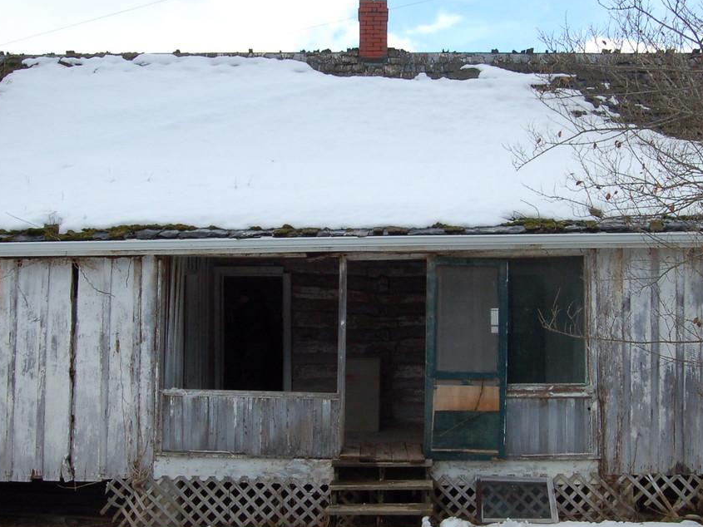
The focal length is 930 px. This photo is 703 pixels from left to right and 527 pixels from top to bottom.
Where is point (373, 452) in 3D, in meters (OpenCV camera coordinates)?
(0.24, 2.12, 10.33)

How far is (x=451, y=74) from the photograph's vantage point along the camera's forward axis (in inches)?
572

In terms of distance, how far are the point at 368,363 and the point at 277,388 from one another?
6.04ft

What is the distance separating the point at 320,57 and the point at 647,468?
855cm

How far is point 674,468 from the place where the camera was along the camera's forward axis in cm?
987

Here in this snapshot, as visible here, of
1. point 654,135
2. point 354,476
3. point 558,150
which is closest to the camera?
point 654,135

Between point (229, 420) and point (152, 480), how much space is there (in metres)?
1.08

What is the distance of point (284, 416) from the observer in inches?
406

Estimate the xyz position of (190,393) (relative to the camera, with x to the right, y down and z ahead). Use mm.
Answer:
(-1798, 1455, 10365)

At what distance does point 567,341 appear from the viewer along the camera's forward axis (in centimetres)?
1024

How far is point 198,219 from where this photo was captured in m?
10.2

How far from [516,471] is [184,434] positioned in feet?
12.1

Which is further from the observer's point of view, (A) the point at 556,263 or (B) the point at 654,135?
(A) the point at 556,263

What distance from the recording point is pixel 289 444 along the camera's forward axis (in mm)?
10269

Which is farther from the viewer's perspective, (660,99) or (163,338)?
(163,338)

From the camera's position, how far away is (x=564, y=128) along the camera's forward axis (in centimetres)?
1237

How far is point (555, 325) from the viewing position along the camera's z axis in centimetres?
1023

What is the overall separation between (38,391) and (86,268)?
1477mm

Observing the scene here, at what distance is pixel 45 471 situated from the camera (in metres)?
10.3

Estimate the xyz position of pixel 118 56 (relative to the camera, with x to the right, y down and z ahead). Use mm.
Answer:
(-3906, -3477, 15854)

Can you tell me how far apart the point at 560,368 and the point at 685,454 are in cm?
160

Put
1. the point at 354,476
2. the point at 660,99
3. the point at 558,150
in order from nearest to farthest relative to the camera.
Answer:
1. the point at 660,99
2. the point at 354,476
3. the point at 558,150

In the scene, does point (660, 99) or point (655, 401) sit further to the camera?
point (655, 401)
